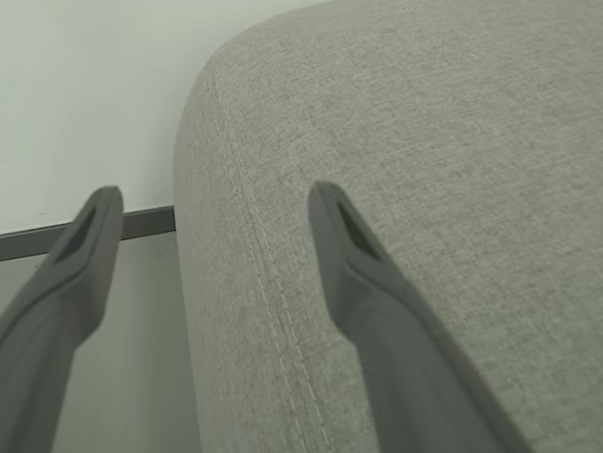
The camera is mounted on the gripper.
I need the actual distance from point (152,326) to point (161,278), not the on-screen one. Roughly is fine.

6 centimeters.

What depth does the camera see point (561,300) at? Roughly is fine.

15 centimeters.

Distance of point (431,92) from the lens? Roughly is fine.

21 centimeters.

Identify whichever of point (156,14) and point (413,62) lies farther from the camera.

Point (156,14).

